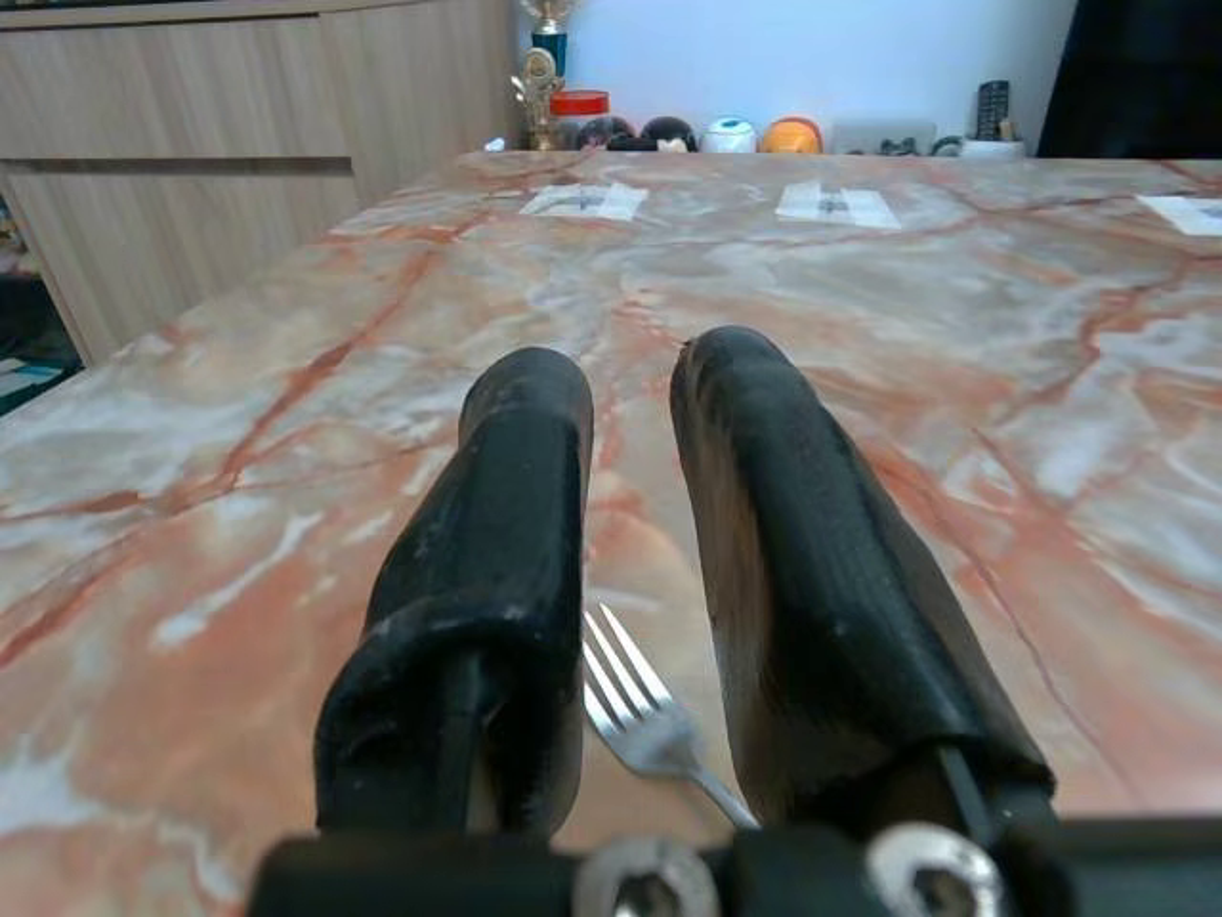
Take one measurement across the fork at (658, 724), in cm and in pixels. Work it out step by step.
Real size ≈ 2.4 cm
Edges: (615, 755), (682, 707)
Size in pixels = sqrt((682 - 615)^2 + (755 - 707)^2) = 82 px
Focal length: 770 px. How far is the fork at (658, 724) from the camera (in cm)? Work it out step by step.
Depth = focal length * real size / size in pixels = 770 * 2.4 / 82 = 22.5 cm
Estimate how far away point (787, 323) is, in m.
0.448
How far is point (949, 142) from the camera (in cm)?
125.4
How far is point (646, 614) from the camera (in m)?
0.255
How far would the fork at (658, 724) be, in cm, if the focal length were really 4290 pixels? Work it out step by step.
Depth = focal length * real size / size in pixels = 4290 * 2.4 / 82 = 125.6 cm
